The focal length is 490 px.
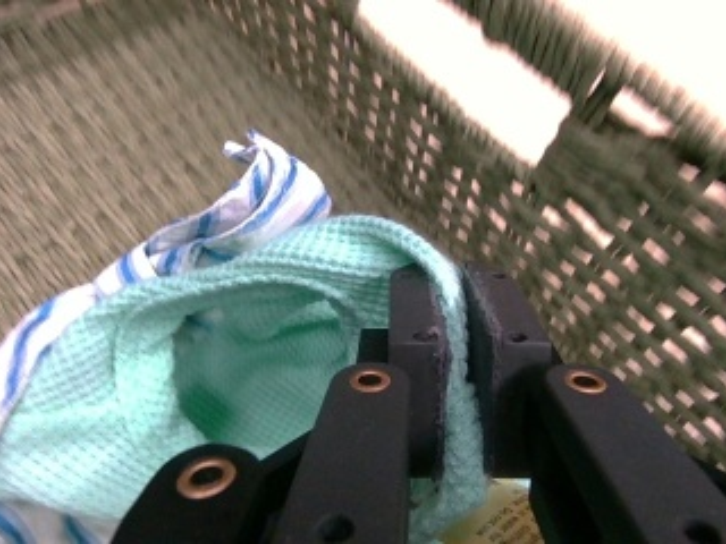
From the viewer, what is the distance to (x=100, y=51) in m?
0.244

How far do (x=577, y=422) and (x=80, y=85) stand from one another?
0.257 meters

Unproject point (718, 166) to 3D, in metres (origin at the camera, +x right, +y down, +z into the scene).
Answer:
(0.076, -0.023, 0.099)

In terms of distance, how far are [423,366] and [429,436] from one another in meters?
0.011

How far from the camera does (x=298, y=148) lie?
23.0 centimetres

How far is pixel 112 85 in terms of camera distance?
0.237 m

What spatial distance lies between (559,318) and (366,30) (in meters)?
0.126

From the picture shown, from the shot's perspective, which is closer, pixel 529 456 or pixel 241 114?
pixel 529 456

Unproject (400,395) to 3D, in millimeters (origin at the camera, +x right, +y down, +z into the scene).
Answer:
(5, 17, 67)

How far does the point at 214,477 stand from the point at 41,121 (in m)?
0.225

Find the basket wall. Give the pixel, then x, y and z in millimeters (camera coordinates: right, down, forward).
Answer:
[604,193], at (66, -21, 128)

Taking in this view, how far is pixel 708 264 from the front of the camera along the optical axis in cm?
11.6

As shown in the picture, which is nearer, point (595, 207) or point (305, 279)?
point (305, 279)

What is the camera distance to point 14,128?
22.3 cm

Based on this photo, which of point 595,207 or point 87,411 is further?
point 595,207

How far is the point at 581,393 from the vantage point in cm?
6.6

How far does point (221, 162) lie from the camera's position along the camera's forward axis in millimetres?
224

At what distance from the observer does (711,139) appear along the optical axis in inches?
3.82

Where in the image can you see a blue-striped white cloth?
(230, 223)

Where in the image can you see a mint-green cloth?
(252,350)
